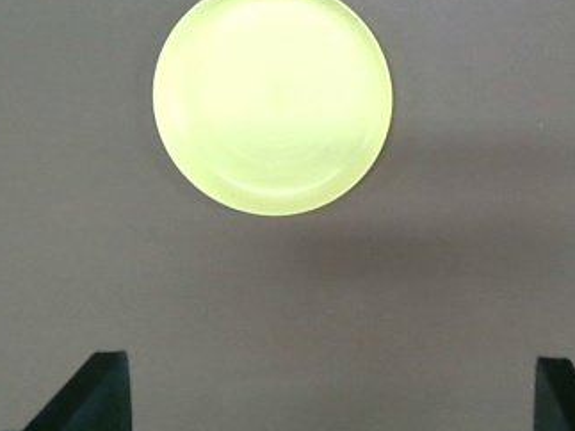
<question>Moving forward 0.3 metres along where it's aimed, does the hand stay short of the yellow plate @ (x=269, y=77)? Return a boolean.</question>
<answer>true</answer>
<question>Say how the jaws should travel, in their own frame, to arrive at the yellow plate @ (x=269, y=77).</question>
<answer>0.076 metres left, 0.049 metres up, 0.396 metres forward</answer>
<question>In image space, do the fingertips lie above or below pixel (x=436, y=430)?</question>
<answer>above</answer>
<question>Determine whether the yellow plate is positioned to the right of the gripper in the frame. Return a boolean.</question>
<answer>false</answer>
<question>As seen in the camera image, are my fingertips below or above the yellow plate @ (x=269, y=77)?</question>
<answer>below</answer>
